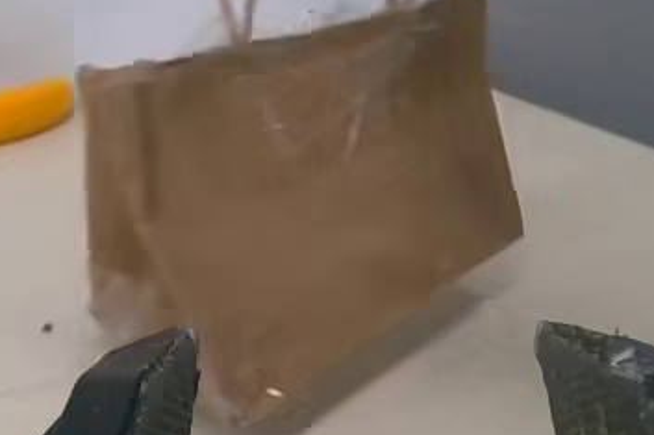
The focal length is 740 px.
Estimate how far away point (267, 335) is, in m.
0.27
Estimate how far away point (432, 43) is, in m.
0.32
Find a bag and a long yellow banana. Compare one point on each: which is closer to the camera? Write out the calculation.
Bag: at (288, 187), depth ≈ 28.3 cm
Long yellow banana: at (12, 113), depth ≈ 55.7 cm
Comparison: 28.3 < 55.7
Answer: bag
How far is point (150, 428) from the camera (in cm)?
7.6
